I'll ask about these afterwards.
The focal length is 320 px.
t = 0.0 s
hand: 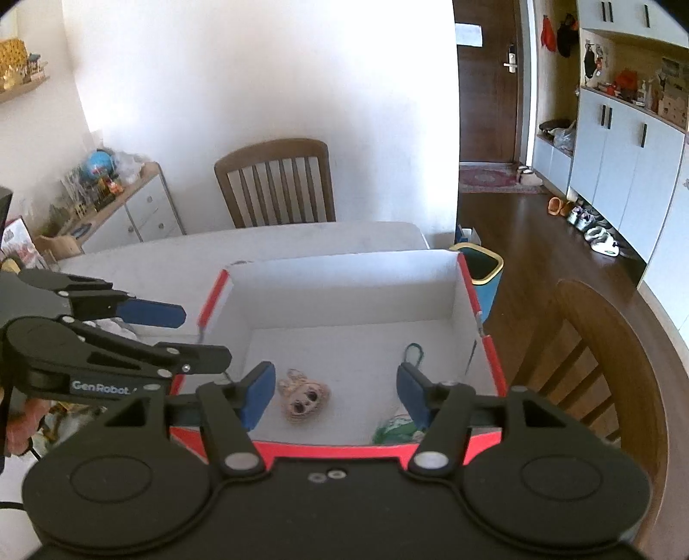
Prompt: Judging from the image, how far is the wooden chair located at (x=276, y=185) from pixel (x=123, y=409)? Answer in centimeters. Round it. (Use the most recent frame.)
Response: 126 cm

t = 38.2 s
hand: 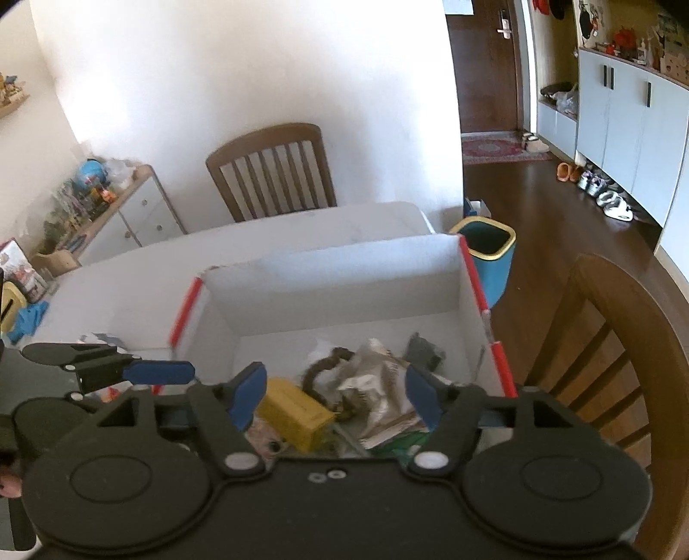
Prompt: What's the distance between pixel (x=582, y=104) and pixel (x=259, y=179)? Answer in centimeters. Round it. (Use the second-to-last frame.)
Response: 213 cm

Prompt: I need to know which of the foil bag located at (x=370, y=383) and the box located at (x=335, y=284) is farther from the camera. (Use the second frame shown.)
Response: the box

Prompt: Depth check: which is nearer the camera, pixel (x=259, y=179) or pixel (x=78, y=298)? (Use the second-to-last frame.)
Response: pixel (x=78, y=298)

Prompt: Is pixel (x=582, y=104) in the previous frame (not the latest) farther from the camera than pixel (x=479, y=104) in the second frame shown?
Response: no

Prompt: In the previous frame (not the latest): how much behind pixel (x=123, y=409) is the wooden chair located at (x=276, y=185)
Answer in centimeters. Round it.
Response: 115 cm

